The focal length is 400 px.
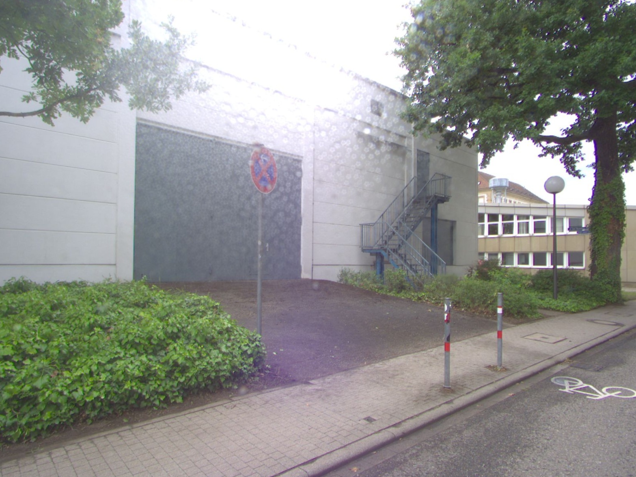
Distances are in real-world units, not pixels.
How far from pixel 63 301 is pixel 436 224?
1612 cm

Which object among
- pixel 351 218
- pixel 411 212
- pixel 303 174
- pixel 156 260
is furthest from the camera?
pixel 411 212

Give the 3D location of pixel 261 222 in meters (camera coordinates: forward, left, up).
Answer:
(13.14, 1.88, 0.52)

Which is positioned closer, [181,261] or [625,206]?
[181,261]

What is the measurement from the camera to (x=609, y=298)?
1353cm

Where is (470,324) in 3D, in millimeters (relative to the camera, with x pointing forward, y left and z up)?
(8859, -3345, -1819)

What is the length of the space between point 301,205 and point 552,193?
26.3 ft

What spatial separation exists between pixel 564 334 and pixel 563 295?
590cm

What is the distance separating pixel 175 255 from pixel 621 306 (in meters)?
14.3

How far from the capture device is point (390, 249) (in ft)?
57.9

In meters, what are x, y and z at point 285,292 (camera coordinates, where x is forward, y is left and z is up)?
(10.74, 0.88, -1.40)

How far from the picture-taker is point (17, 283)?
25.4 ft

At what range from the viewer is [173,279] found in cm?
1105

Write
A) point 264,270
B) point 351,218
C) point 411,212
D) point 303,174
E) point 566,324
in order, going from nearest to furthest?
point 566,324 < point 264,270 < point 303,174 < point 351,218 < point 411,212

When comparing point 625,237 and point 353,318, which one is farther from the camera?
point 625,237

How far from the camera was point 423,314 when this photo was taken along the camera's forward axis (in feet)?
30.7

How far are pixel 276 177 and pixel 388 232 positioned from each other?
41.7 ft

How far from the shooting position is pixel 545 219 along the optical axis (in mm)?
32311

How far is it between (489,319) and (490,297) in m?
0.91

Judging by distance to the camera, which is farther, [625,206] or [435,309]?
[625,206]

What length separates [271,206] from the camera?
13.4 m

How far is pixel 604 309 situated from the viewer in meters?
12.9

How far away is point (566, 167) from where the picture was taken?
18.5m
